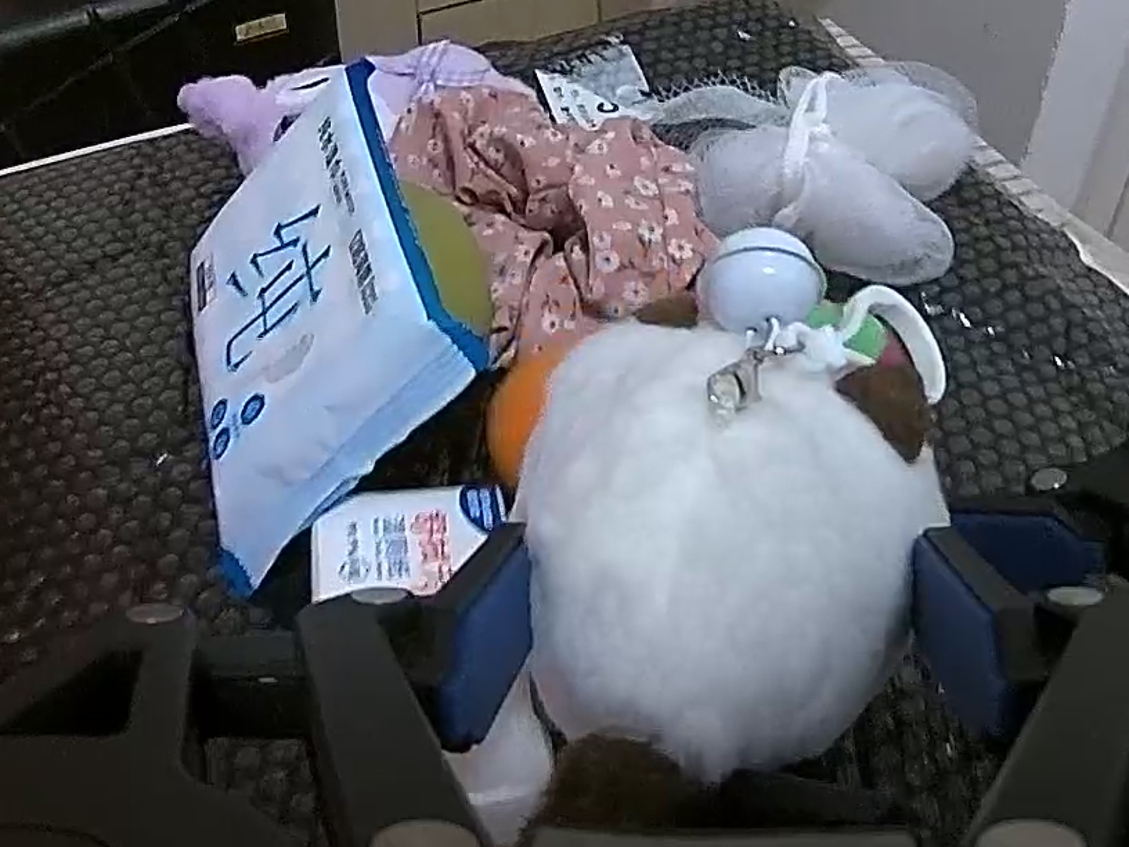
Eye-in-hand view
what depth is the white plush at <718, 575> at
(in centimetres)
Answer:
13.9
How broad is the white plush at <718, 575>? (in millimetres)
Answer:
60
